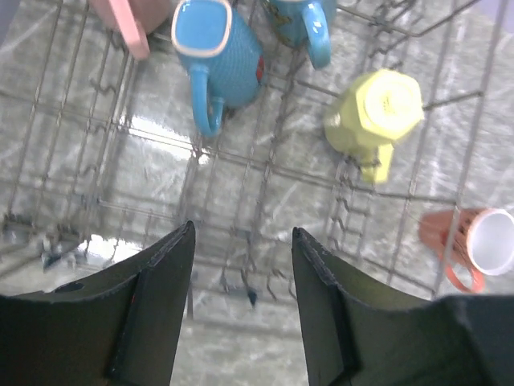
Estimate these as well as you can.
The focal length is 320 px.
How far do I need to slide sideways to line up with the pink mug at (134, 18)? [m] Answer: 0.107m to the left
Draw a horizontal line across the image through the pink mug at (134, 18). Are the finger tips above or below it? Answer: Below
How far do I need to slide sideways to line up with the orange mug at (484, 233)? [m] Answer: 0.314m to the right
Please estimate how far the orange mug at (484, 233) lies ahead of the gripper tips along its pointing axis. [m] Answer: 0.151m
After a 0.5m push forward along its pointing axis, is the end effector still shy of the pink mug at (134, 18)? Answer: No
